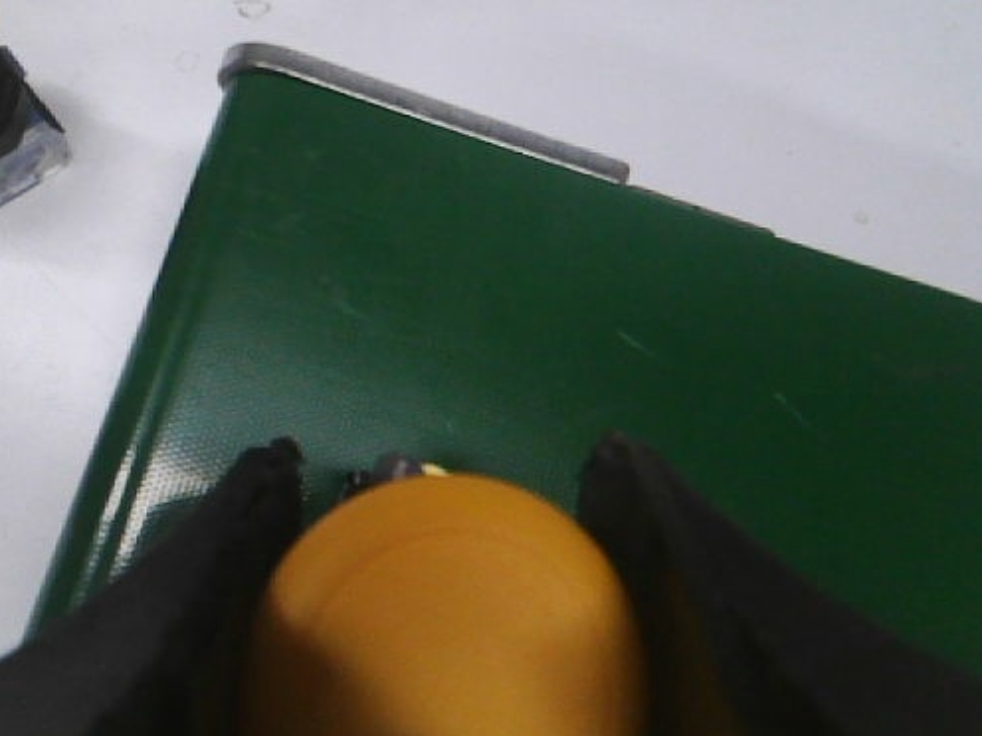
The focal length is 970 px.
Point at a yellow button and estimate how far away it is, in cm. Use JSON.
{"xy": [440, 649], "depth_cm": 9.2}
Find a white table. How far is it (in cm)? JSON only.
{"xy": [40, 351], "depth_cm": 22.9}
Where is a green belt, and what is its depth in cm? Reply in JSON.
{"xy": [596, 392], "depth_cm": 17.9}
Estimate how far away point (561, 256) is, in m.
0.18
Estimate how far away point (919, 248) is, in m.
0.28
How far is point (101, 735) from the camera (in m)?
0.06
